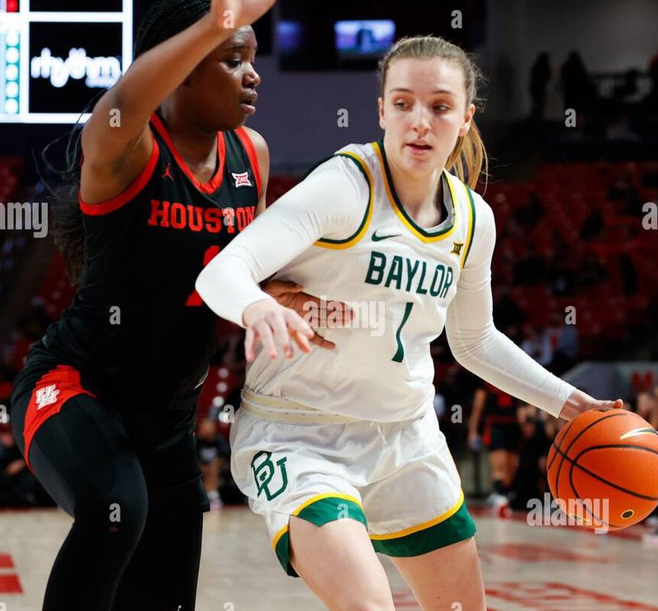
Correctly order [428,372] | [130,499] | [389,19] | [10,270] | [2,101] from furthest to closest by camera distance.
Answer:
[389,19] > [10,270] > [2,101] > [428,372] > [130,499]

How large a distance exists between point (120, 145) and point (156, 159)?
183 mm

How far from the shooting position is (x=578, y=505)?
354 cm

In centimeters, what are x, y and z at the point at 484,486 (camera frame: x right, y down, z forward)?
(193, 224, 1597)

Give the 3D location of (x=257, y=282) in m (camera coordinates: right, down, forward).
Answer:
(-0.16, -0.05, 2.84)

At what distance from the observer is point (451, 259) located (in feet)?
10.6

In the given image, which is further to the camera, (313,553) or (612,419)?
(612,419)

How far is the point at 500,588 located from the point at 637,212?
503 inches

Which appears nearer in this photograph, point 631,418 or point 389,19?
point 631,418

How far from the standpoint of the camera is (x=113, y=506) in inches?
107

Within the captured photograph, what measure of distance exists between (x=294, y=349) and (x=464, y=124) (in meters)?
0.88

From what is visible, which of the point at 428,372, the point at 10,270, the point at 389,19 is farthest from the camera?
the point at 389,19

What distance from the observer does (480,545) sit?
1043cm

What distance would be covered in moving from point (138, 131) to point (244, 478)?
2.95 ft

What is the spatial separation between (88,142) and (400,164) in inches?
30.4

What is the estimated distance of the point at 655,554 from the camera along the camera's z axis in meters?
9.94

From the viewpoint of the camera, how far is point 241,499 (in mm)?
15300

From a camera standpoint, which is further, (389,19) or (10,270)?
(389,19)

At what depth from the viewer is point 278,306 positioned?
265 cm

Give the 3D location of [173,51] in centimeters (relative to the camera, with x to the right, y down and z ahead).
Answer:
(-32, -52, 268)

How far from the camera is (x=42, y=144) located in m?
15.8

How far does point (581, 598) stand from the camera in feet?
24.3

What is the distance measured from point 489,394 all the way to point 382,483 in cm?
1181
